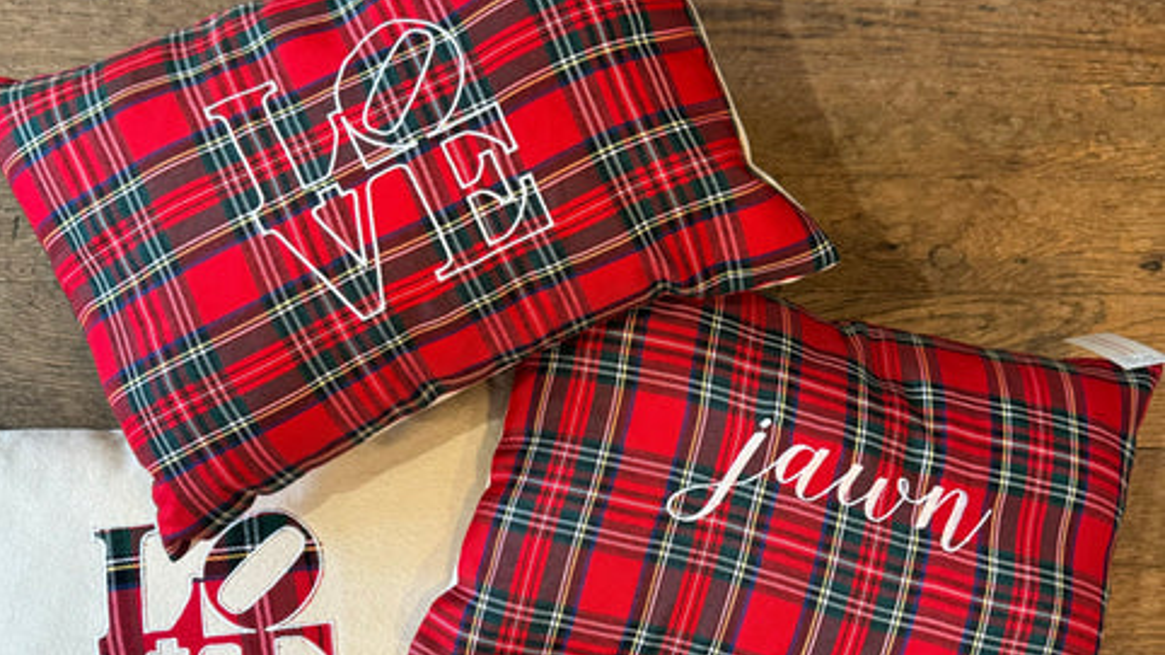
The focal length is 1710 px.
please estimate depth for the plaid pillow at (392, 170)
39 inches.
